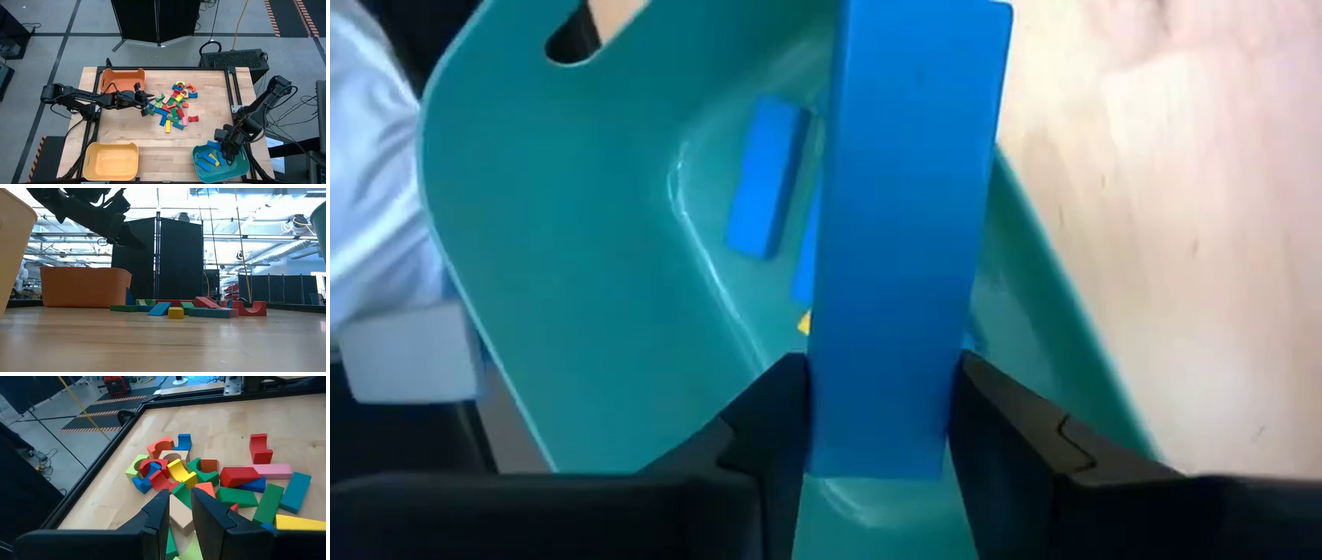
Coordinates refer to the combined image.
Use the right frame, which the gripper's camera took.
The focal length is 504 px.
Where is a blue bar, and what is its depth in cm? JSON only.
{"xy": [904, 233], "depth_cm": 9.1}
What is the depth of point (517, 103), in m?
0.193
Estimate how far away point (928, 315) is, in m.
0.094
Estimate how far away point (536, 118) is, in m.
0.204
